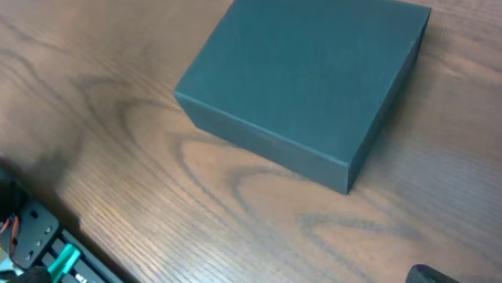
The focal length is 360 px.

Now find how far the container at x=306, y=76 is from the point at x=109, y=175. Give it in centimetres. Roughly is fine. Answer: 28 centimetres
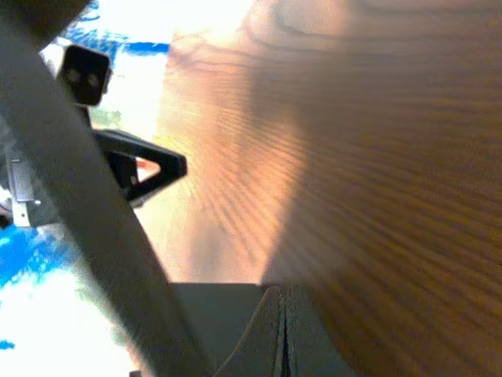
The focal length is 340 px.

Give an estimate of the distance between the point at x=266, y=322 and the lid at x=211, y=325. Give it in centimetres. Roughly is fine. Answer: 20 centimetres
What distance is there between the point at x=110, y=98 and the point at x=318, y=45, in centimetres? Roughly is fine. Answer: 75 centimetres
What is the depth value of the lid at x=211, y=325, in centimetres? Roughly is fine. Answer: 25 centimetres
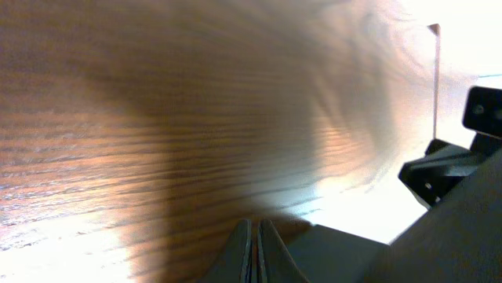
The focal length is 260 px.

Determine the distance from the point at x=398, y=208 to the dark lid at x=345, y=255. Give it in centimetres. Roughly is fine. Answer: 42 centimetres
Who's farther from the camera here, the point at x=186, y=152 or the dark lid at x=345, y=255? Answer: The dark lid at x=345, y=255
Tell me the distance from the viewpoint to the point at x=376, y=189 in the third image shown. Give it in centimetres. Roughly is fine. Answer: 46 centimetres
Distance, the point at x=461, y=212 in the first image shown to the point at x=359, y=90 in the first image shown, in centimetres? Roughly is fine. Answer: 15 centimetres
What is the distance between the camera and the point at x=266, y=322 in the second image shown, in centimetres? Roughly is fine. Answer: 7 centimetres
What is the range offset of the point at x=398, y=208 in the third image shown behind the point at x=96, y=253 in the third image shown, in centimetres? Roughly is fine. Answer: 42 centimetres
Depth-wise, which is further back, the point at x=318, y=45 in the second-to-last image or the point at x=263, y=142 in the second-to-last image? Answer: The point at x=263, y=142 in the second-to-last image
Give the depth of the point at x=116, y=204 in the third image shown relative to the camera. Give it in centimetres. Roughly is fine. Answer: 15 centimetres
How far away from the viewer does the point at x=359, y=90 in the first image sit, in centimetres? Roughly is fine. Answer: 34 centimetres
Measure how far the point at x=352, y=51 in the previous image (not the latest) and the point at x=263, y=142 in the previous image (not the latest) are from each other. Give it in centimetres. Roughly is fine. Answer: 13 centimetres
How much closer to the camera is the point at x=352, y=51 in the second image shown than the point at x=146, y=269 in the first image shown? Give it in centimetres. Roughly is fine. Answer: 16 centimetres
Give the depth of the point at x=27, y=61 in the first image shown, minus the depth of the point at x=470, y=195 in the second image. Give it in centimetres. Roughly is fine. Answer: 45 centimetres
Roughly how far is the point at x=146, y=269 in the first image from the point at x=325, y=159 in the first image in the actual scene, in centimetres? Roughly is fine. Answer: 24 centimetres
